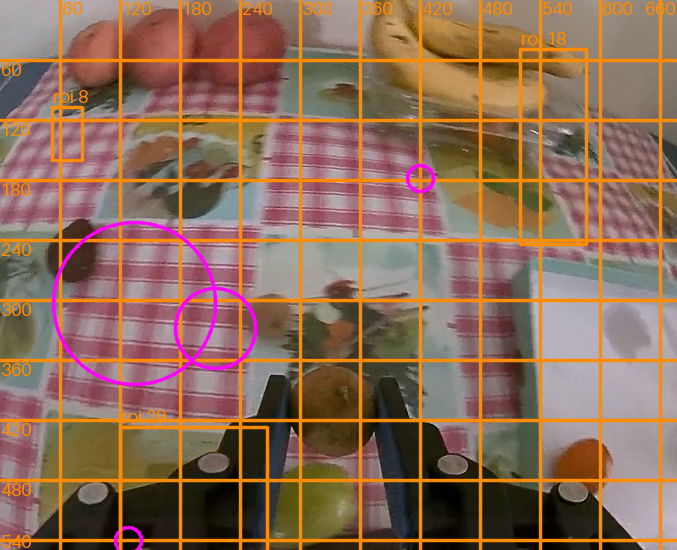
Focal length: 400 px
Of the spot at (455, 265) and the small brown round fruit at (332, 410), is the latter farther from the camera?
no
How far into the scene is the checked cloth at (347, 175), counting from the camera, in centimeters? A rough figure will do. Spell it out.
twenty-eight centimetres
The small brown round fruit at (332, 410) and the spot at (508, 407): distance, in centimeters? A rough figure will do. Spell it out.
sixteen centimetres
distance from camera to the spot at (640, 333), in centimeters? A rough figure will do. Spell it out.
twenty-five centimetres
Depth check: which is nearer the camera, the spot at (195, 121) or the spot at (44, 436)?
the spot at (44, 436)
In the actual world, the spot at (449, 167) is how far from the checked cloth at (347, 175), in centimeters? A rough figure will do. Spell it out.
nine centimetres
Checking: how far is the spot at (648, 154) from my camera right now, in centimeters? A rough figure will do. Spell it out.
thirty-nine centimetres
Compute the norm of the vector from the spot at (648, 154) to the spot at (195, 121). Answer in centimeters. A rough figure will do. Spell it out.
fifty-three centimetres
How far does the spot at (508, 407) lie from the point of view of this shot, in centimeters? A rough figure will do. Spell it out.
twenty-two centimetres
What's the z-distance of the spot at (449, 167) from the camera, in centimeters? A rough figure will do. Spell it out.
thirty-one centimetres
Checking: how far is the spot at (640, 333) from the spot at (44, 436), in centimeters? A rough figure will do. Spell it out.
forty-two centimetres
